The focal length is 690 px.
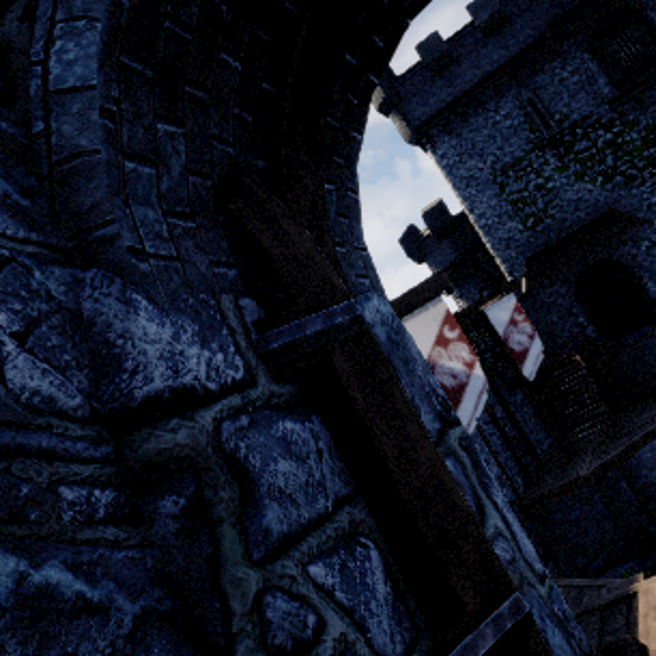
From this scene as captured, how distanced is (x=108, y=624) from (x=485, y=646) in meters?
1.29

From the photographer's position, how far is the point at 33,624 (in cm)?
148

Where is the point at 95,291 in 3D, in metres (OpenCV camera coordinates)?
(-0.70, -0.12, 2.05)

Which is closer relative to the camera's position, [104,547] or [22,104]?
[104,547]

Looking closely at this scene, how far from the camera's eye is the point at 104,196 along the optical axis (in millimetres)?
2049

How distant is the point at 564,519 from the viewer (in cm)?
2314

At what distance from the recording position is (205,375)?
204cm

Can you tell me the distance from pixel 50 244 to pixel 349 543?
1.31m

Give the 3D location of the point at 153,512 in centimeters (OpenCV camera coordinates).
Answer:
(-46, 48, 184)

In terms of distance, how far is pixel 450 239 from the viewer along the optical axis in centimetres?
3881

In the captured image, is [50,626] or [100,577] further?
[100,577]

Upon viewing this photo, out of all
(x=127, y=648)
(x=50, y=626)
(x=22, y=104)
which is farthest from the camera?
(x=22, y=104)

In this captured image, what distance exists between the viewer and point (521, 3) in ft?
105

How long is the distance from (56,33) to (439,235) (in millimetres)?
37524

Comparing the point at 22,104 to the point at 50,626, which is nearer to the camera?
the point at 50,626

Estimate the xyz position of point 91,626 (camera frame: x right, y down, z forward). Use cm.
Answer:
(-53, 66, 158)

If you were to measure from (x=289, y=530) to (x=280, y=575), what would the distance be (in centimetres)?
15

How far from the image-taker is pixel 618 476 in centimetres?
2266

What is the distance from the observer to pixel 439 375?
14790mm

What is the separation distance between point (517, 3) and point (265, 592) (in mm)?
35418

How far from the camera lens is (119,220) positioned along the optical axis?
6.73 feet

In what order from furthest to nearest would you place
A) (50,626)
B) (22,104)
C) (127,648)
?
(22,104) > (127,648) > (50,626)

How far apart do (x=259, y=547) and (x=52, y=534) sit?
1.74 ft
